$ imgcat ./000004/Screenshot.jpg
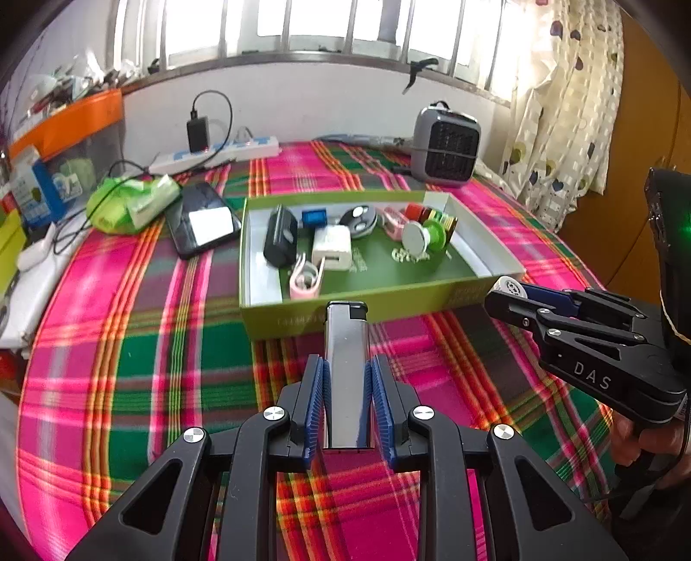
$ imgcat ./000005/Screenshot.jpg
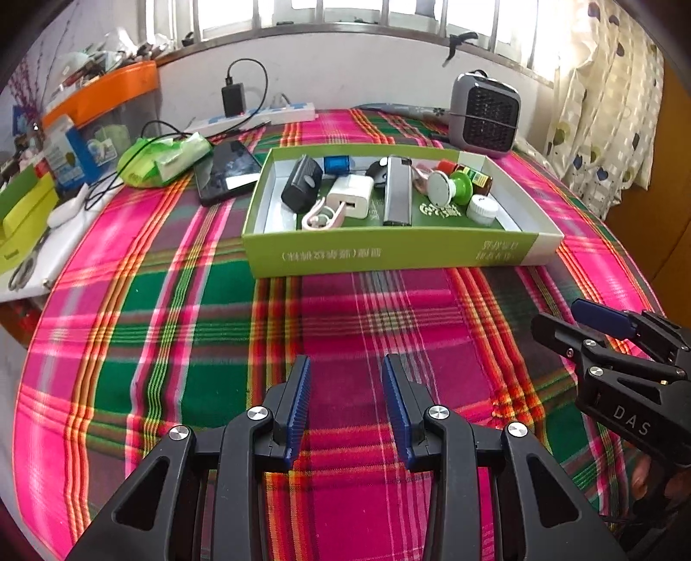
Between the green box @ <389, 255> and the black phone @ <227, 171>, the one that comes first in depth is the green box.
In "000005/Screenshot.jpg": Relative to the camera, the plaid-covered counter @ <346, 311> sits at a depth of 151 mm.
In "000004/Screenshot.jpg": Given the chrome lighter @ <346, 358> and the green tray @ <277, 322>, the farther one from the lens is the green tray.
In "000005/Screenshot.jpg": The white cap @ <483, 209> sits 195 mm from the camera.
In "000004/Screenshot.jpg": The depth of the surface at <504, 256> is 224 mm.
